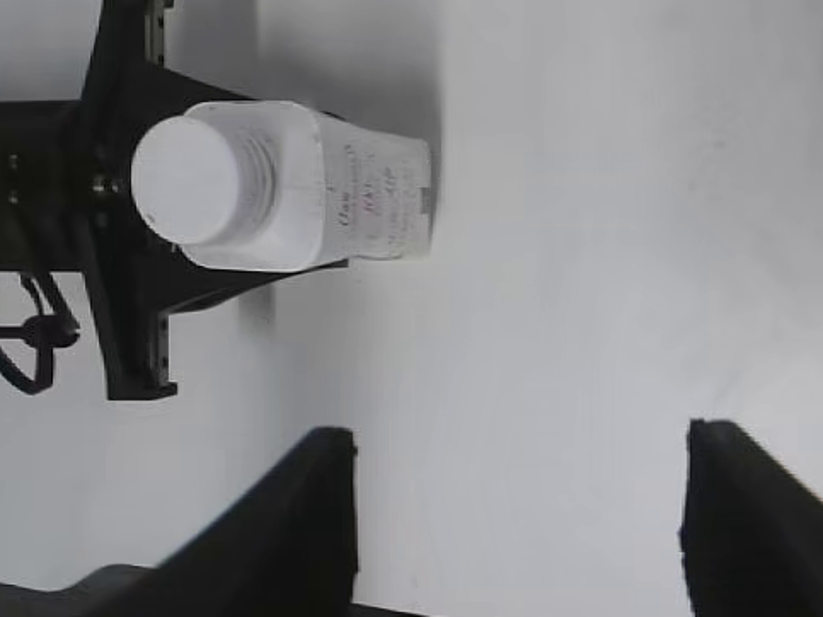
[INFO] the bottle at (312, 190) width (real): 0.06 m
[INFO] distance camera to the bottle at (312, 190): 0.29 m
